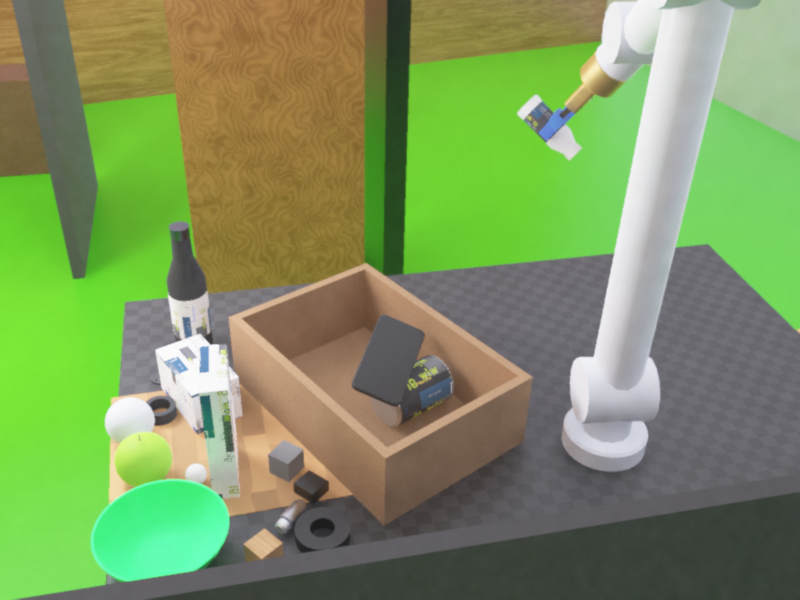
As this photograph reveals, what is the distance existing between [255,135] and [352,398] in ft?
4.017

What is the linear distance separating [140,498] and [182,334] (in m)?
0.337

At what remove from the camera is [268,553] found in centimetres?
105.0

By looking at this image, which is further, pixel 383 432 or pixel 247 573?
pixel 383 432

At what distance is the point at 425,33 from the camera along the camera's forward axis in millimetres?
4985

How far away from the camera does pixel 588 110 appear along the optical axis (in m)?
4.515

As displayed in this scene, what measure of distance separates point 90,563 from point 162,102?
296.8 centimetres

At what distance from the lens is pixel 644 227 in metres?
1.028

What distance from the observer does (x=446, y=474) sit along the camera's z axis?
1.176 meters

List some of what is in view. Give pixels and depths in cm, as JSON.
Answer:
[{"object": "phone", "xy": [388, 360], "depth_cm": 127.0}]

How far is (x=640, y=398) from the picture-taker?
1171 mm

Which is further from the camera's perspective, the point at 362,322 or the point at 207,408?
the point at 362,322

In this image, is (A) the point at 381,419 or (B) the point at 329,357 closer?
(A) the point at 381,419

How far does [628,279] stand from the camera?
1074 mm

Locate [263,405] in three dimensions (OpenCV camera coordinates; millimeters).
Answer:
(-207, 160, 1320)

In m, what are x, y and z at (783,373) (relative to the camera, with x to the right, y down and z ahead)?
(0.626, 0.120, 1.421)

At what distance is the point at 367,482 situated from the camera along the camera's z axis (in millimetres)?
1129

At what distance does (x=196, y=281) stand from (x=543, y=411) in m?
0.570
